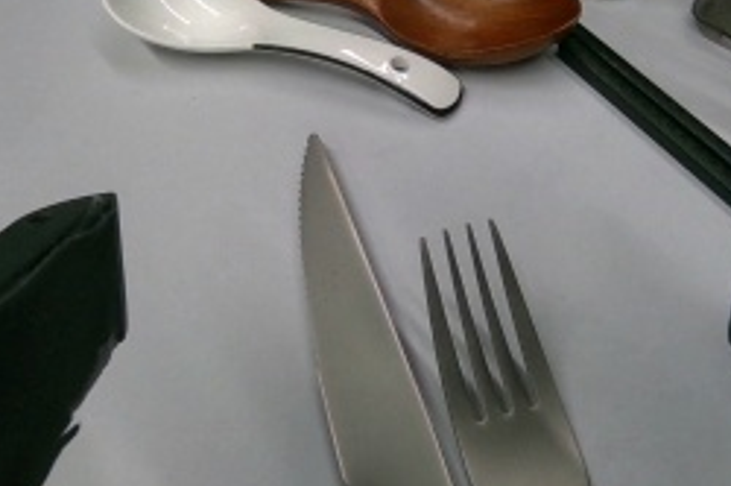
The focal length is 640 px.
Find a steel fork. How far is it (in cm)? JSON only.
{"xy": [510, 423], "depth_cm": 13.3}
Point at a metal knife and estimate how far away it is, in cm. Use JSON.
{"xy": [390, 461], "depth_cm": 12.9}
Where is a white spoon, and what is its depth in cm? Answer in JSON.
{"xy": [173, 1], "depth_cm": 22.9}
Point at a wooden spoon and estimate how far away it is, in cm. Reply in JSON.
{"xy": [472, 21], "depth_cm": 20.1}
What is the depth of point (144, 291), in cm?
16.5
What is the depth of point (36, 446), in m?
0.070
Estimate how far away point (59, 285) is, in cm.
7.3
